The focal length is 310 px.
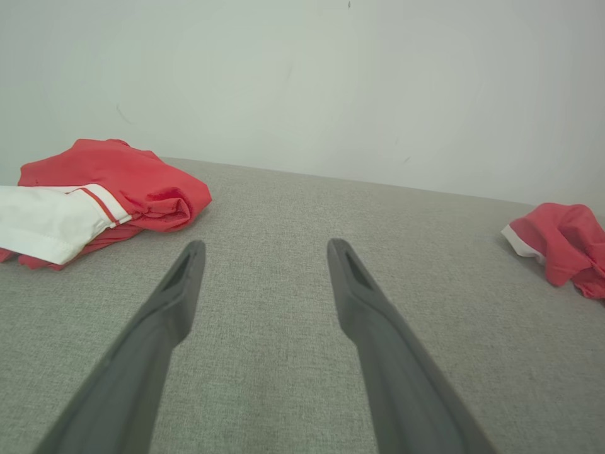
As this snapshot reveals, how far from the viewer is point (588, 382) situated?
0.780 feet

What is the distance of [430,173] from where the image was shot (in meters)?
0.696

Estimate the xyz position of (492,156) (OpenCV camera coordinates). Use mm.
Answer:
(395, -148, 688)

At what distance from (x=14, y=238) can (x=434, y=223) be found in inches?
16.69

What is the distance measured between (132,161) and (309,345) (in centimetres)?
24.3

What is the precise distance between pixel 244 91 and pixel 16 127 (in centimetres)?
48.3

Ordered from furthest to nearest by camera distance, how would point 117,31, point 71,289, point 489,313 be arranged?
point 117,31
point 489,313
point 71,289

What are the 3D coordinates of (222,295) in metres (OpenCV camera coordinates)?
(-0.063, 0.054, 0.233)

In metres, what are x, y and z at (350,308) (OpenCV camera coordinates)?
(0.013, 0.022, 0.085)

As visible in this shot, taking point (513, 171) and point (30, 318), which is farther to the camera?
point (513, 171)

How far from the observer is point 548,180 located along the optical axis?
2.386ft

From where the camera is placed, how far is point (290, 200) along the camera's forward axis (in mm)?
381

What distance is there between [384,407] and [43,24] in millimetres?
752

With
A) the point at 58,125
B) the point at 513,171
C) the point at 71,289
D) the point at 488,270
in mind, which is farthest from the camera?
the point at 513,171

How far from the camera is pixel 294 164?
65.5 cm

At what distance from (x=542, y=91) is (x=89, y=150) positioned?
777 millimetres

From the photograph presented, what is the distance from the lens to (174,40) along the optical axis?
0.525m

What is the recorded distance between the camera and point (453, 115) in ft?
2.103

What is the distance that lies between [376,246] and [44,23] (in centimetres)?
67.8

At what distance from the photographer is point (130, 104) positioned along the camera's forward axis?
1.852 ft

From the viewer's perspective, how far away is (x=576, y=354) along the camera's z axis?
0.843ft

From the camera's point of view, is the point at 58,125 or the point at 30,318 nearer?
the point at 30,318

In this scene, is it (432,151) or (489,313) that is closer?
(489,313)
